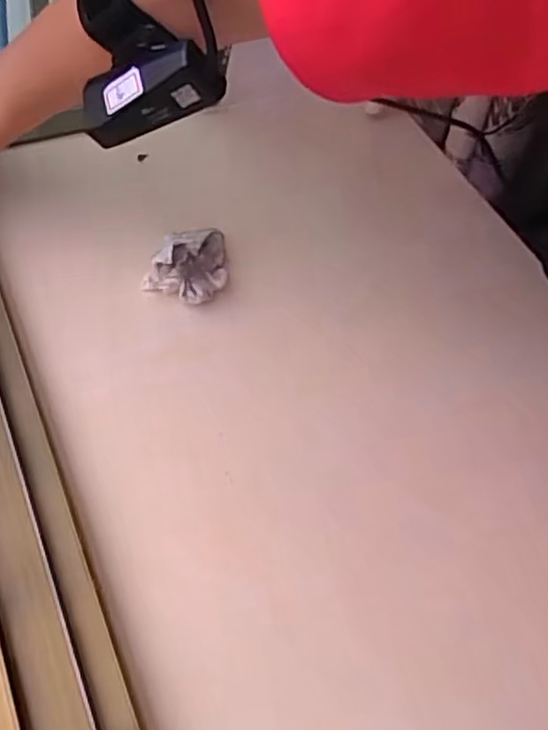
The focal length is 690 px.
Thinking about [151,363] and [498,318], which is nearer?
[151,363]

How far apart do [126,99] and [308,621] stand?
316mm

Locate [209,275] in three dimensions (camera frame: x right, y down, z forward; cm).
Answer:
(-4.8, -6.7, 49.9)

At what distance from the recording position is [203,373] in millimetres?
490

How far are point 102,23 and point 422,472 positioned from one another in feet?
1.16

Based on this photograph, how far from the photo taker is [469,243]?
0.62 meters

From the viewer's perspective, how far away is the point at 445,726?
1.350ft

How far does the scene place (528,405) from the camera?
535 millimetres

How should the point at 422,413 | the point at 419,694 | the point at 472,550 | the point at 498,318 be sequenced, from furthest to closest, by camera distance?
the point at 498,318 > the point at 422,413 > the point at 472,550 > the point at 419,694

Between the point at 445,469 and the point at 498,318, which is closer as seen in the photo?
the point at 445,469

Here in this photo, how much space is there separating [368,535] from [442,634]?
6.7 centimetres

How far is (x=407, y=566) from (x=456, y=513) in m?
0.05

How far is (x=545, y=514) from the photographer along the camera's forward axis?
491 mm

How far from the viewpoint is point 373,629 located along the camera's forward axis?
44.0 cm

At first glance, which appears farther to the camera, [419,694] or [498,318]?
[498,318]

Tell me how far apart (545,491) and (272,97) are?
0.41m

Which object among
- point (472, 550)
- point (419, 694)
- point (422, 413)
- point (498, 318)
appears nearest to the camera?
point (419, 694)

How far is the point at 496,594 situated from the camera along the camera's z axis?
46.1 centimetres

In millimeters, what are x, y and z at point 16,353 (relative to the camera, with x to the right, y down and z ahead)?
(-173, -8, 449)

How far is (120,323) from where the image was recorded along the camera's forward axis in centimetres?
48.2

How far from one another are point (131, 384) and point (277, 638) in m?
0.18

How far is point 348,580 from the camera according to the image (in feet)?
1.50

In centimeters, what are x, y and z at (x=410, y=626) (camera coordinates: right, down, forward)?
(7.7, 15.0, 44.5)
